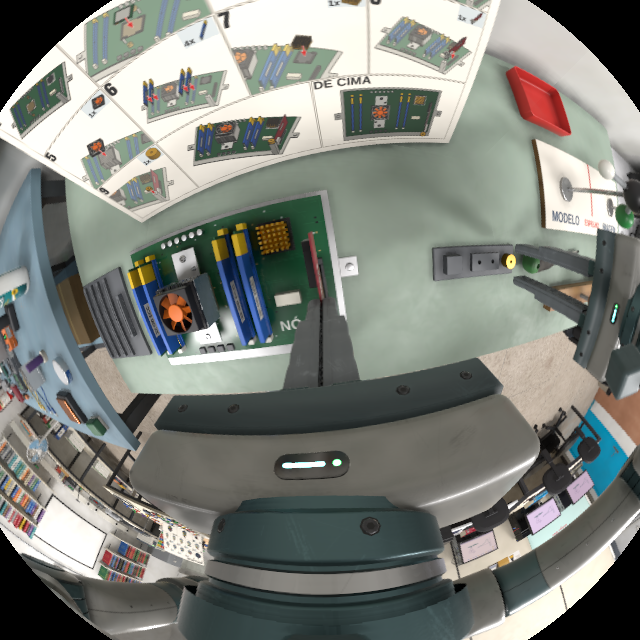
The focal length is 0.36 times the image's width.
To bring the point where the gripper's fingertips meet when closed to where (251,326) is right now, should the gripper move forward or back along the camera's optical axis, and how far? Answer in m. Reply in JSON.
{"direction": "forward", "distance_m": 0.078}

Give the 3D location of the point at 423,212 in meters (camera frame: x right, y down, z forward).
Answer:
(0.125, -0.130, 0.238)

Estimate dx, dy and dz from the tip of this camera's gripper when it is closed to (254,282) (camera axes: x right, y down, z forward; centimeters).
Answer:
(-7.8, -3.4, 4.5)

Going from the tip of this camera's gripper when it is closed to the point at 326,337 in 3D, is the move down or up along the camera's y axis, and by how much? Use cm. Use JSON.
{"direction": "down", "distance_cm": 1.9}

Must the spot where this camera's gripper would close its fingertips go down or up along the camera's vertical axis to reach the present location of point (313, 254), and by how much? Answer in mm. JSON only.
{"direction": "up", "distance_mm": 43}

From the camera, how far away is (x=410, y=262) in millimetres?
265

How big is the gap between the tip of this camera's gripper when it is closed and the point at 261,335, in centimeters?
9.0

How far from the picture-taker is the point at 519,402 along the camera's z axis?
1489 millimetres

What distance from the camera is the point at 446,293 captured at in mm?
279

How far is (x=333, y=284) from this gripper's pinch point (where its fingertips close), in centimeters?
6.9

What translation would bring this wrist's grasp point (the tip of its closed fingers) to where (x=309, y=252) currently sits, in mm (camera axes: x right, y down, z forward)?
(-12, -46, -28)

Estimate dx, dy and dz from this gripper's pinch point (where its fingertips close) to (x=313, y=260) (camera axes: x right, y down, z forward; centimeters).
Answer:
(-0.8, -3.8, -3.1)

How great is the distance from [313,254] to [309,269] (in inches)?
0.59

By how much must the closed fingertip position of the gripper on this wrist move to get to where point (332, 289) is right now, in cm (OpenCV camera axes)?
(1.2, -2.8, 6.2)

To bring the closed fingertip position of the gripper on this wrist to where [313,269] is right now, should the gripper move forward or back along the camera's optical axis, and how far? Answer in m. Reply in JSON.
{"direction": "back", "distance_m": 0.022}

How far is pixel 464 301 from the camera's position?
0.929 feet

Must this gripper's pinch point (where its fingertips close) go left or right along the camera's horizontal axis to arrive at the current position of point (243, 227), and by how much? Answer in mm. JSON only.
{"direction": "left", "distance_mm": 87}

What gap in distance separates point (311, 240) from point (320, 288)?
0.043 metres

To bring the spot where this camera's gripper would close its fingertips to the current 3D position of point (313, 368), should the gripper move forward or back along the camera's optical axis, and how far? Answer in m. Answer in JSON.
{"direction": "back", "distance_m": 0.099}
